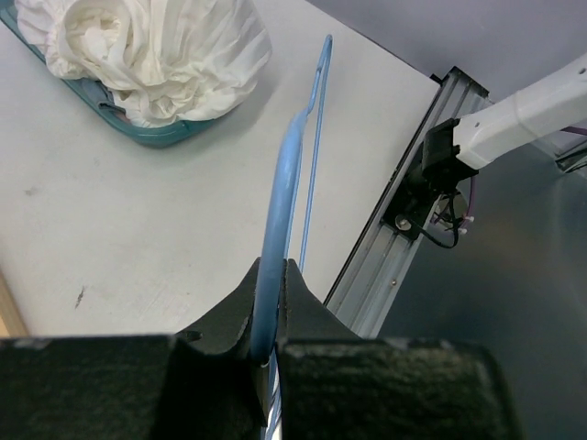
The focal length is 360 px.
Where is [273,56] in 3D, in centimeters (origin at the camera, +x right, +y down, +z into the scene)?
(-3.4, -31.8, 68.2)

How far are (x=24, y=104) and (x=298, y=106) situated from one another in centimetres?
43.8

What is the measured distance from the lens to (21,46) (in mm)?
578

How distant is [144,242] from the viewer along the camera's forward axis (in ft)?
1.697

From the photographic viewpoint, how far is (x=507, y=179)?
0.702 metres

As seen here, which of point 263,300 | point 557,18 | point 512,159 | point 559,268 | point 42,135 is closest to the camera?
point 263,300

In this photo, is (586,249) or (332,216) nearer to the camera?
(332,216)

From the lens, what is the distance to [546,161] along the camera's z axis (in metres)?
0.740

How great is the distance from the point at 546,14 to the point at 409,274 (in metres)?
0.496

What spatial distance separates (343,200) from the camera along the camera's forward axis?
0.609 metres

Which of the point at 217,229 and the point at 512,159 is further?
the point at 512,159

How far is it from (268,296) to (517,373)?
63.9 centimetres

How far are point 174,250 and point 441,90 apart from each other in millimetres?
624

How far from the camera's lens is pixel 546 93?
15.61 inches

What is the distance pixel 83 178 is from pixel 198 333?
1.790ft

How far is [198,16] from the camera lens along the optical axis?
1.552ft

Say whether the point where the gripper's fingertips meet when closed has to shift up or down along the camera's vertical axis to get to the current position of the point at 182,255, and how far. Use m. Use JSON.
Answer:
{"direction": "down", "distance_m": 0.028}

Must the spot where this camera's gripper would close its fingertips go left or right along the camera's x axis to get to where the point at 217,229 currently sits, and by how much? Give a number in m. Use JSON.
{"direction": "left", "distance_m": 0.107}

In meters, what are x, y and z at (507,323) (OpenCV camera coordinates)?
(0.361, 0.166, 0.597)

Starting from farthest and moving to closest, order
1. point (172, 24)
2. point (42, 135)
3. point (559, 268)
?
point (559, 268) → point (42, 135) → point (172, 24)

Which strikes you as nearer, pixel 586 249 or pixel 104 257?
pixel 104 257

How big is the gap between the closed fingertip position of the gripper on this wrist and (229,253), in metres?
0.399

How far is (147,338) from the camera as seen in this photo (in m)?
0.034

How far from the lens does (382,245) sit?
59.7 centimetres

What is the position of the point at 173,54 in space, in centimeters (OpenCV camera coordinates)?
(-16.1, -23.1, 48.8)

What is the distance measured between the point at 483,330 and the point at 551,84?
38.0cm

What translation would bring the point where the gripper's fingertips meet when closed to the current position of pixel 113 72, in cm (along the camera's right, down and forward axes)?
(-21.7, -20.5, 29.5)
